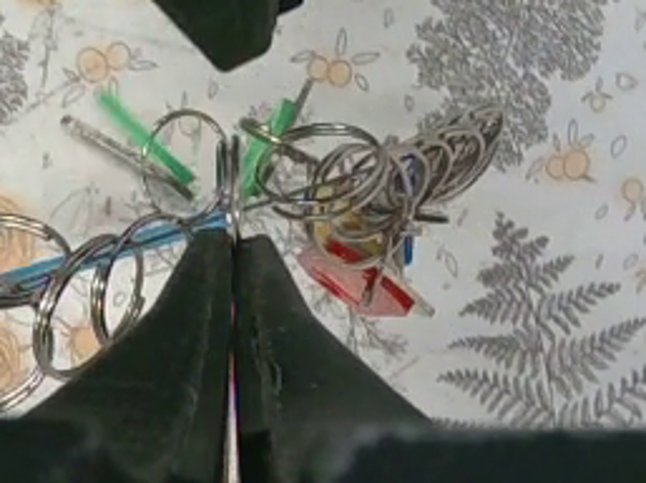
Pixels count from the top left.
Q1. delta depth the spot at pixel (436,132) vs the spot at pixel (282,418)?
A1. about 29 cm

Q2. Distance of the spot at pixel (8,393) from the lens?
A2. about 36 cm

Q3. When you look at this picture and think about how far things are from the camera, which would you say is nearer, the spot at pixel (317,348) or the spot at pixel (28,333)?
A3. the spot at pixel (317,348)

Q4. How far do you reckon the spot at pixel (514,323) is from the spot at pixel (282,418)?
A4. about 31 cm

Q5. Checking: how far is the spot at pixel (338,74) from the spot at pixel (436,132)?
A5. about 4 cm

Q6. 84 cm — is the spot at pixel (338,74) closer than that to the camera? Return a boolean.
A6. true

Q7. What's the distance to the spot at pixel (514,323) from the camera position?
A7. about 38 cm

